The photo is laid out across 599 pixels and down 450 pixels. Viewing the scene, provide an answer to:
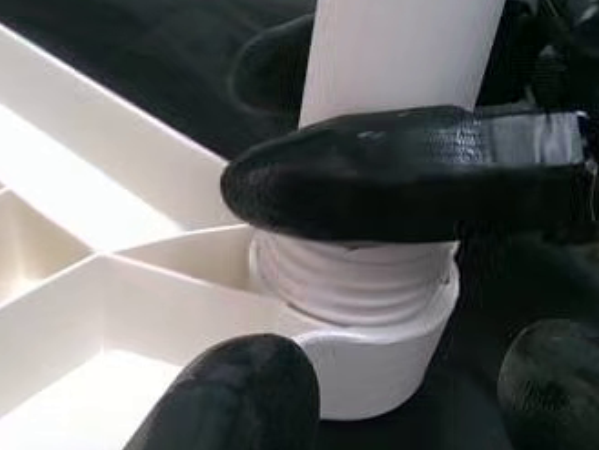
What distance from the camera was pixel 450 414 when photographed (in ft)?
0.62

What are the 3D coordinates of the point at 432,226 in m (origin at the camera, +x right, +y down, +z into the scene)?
(0.025, 0.000, 0.138)

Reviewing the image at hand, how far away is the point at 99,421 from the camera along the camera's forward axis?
16.1 centimetres

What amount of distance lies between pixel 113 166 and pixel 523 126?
121 mm

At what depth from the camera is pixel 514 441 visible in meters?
0.09

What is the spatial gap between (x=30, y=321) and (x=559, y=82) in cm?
12.4

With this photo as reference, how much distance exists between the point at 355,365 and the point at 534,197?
0.06 meters

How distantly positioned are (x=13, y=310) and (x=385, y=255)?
0.08m

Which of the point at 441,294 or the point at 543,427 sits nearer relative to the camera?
the point at 543,427

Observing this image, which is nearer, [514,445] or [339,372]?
[514,445]

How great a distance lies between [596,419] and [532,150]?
0.07 m

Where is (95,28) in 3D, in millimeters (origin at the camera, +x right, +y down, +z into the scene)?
(-87, -84, 335)

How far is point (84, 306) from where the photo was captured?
17.1cm

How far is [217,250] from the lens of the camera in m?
0.18

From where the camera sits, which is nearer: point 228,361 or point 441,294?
point 228,361

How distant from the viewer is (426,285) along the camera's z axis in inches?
6.48

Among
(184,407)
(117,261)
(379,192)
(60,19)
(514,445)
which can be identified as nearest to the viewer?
(184,407)

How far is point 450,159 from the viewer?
134 mm

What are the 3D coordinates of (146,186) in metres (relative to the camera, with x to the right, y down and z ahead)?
(-0.042, -0.010, 0.208)

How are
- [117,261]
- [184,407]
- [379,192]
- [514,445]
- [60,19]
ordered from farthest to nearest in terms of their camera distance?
[60,19] > [117,261] > [379,192] > [514,445] > [184,407]

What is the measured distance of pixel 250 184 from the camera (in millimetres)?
144

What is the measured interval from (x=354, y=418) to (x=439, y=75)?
0.09m

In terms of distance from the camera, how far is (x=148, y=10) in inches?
14.11
